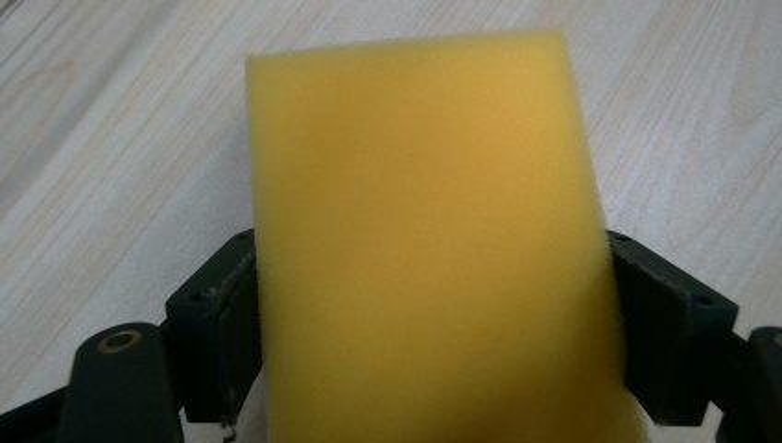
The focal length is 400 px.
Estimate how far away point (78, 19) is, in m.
0.116
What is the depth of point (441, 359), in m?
0.072
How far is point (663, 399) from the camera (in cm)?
6.8
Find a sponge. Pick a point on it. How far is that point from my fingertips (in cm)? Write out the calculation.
Where the fingertips would meet: at (427, 244), depth ~ 11.2 cm
Sponge: at (441, 333), depth ~ 7.3 cm
Ahead = object depth - fingertip depth = 7.3 - 11.2 = -3.9 cm
Right of the fingertips ~ -0.1 cm
Down from the fingertips ~ 1.4 cm
Straight-line distance = sqrt(ahead**2 + right**2 + down**2) = sqrt((-3.9)**2 + (-0.1)**2 + 1.4**2) = 4.1 cm
